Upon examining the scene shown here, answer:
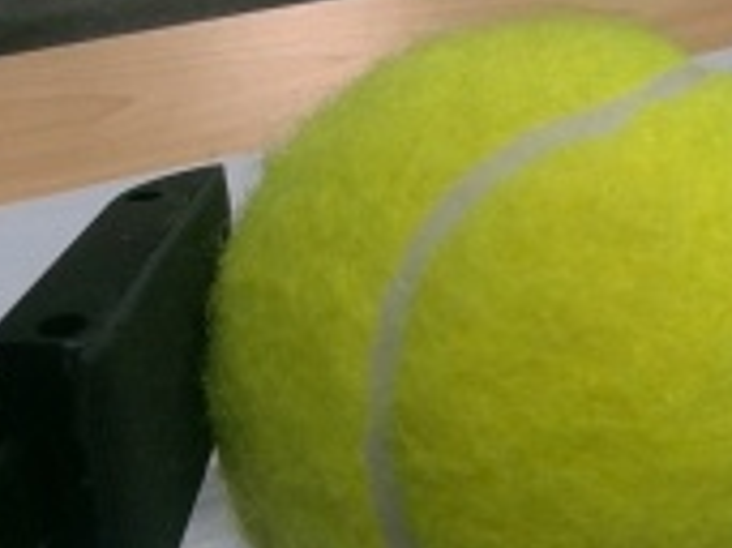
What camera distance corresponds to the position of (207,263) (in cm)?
10.3

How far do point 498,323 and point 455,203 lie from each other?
0.036 feet

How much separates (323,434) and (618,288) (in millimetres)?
29

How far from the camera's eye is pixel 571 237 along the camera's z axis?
0.075 metres

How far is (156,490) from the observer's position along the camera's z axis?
0.288 feet

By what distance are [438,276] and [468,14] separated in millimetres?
374

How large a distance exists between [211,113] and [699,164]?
0.328m

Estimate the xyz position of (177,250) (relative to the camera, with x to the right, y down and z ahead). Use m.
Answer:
(-0.018, -0.002, 0.095)

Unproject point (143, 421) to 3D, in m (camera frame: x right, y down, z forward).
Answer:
(-0.019, 0.013, 0.085)

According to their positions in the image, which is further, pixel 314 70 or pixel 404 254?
pixel 314 70

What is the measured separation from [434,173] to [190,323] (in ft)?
0.106

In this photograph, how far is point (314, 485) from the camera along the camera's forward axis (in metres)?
0.084

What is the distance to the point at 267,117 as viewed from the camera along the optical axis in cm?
38.8

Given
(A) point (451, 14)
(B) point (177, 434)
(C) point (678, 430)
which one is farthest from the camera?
(A) point (451, 14)

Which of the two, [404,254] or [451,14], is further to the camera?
[451,14]

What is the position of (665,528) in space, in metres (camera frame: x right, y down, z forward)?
(0.024, 0.021, 0.073)

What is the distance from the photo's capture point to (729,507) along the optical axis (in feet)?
0.239

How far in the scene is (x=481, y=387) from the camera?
75 mm

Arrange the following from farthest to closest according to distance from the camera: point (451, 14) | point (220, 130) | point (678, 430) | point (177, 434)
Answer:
point (451, 14) → point (220, 130) → point (177, 434) → point (678, 430)

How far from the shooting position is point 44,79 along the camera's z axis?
1.311ft

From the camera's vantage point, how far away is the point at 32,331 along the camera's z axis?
8.0cm

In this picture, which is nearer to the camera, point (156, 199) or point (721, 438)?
point (721, 438)
